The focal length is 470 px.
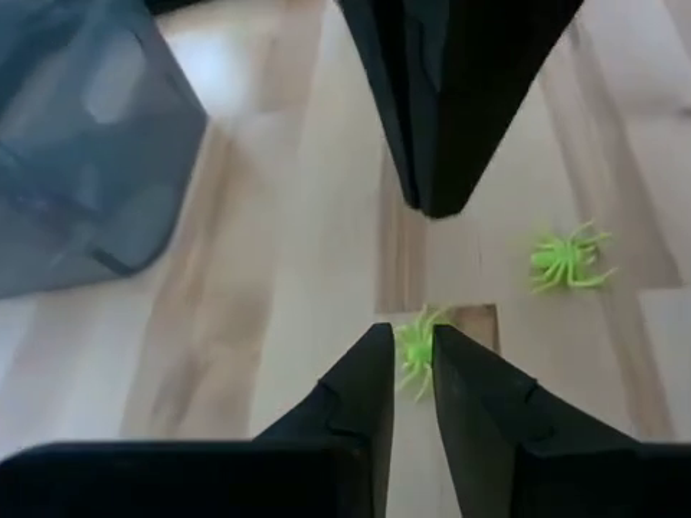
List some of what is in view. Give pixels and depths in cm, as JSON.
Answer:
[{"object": "green spider", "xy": [413, 353], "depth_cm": 15.6}]

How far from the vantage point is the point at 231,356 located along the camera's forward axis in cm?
18.1

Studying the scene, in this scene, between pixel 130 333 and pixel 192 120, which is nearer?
pixel 130 333

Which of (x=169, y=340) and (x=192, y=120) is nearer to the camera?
(x=169, y=340)

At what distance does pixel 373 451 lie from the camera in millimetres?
58

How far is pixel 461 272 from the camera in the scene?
166mm

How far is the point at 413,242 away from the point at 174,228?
122 mm

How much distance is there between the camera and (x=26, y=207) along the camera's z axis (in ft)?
0.591

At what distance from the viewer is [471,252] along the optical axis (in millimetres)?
169

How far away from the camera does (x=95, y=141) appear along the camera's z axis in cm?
18.8

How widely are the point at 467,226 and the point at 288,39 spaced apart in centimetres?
19.1

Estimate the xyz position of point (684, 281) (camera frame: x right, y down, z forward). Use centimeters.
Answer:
(10.5, 0.7, 13.7)

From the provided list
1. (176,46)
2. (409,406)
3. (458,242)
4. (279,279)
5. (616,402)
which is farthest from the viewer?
(176,46)

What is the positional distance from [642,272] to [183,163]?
213mm

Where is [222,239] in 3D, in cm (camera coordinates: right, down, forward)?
(-5.6, -0.9, 21.8)

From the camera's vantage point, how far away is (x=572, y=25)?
0.215 m

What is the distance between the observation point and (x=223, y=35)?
0.326m

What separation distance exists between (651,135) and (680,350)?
0.085 meters
